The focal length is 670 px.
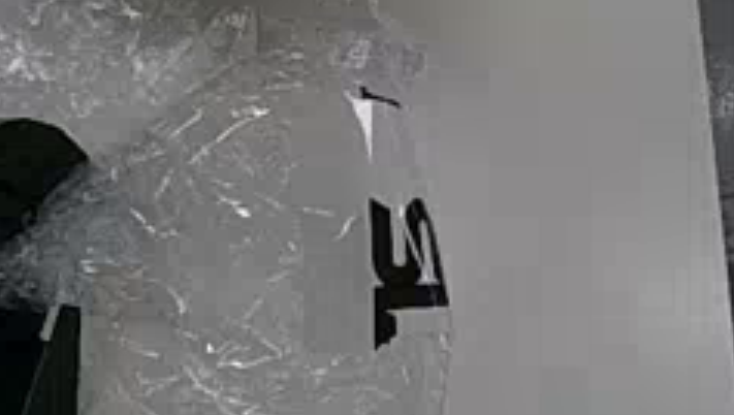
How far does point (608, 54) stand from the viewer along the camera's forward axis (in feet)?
1.383

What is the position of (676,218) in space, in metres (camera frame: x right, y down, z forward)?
(0.191, 0.007, 0.403)

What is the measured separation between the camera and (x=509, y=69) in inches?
15.19

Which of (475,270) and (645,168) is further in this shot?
(645,168)

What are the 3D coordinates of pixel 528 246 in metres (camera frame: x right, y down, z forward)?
(0.086, 0.021, 0.354)

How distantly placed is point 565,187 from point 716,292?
0.403 feet

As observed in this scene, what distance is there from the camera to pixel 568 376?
1.114ft

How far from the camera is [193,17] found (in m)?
0.315

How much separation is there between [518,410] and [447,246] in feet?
0.290

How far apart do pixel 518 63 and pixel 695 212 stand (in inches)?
5.84

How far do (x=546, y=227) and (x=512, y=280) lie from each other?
0.040 meters

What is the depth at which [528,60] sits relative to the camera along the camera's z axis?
0.394 meters

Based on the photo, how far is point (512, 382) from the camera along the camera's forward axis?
32.7cm

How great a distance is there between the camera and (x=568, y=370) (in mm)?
340

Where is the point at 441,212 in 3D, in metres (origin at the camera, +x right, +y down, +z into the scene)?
(0.038, 0.003, 0.340)

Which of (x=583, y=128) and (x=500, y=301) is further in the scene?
(x=583, y=128)

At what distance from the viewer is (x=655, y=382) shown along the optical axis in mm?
360

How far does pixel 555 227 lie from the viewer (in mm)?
365

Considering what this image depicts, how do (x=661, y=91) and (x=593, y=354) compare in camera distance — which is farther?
(x=661, y=91)

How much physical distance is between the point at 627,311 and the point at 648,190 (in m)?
0.081

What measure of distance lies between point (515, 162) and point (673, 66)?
0.527 ft
